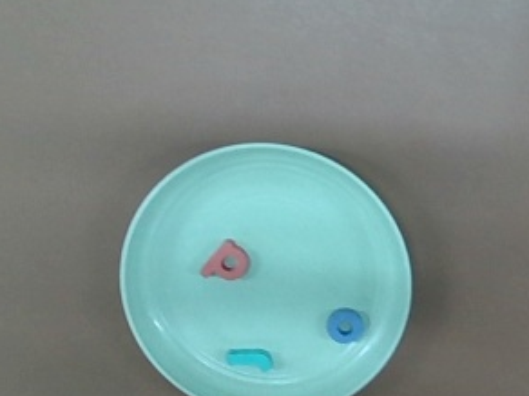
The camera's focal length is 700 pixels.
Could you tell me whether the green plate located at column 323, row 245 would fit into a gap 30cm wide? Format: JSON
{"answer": true}
